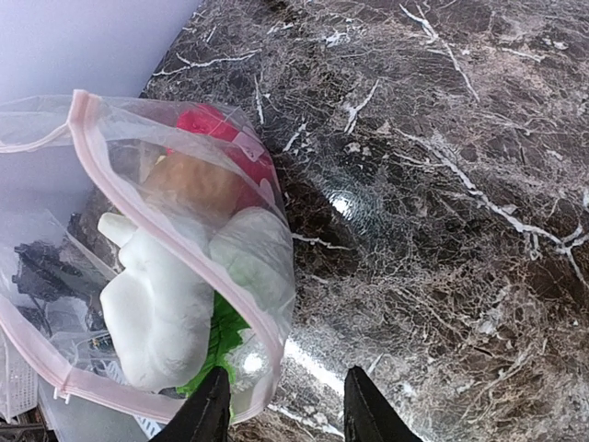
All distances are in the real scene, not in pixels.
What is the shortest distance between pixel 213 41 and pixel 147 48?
194mm

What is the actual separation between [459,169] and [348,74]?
164mm

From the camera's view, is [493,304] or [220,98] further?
[220,98]

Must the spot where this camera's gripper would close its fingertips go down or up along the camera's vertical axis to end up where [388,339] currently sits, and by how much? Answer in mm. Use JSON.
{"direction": "down", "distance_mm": 45}

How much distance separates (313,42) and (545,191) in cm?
31.3

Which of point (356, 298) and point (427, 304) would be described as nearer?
point (427, 304)

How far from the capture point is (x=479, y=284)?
21.2cm

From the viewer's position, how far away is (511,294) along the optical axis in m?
0.20

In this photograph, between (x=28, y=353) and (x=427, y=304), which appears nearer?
(x=28, y=353)

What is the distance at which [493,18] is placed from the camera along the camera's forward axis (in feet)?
0.79

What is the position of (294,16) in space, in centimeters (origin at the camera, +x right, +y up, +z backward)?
(1.3, 29.5, -38.8)

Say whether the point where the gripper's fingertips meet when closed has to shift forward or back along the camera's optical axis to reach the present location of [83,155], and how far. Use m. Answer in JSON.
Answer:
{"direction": "back", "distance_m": 0.024}

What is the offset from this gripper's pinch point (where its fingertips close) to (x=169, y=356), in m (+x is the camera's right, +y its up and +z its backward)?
(-0.041, 0.004, -0.005)

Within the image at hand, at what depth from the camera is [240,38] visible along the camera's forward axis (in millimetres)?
436

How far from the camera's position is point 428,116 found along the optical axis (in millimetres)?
263

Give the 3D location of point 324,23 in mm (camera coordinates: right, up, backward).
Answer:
(50, 259, -356)

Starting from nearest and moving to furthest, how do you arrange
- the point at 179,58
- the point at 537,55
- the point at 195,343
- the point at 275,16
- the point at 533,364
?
the point at 195,343
the point at 533,364
the point at 537,55
the point at 275,16
the point at 179,58

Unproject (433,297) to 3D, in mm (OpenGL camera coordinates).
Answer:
(117, -61, -229)

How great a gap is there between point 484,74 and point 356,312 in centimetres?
25.7

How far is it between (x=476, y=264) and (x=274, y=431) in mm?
242

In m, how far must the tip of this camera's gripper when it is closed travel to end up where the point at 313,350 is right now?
0.19

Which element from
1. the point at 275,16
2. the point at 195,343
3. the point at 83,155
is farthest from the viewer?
the point at 275,16

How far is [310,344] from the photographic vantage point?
27.1cm

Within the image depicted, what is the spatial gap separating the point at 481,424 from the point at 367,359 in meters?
0.12

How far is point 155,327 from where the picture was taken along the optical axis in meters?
0.10

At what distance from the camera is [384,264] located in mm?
256

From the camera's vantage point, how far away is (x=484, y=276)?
0.694 feet
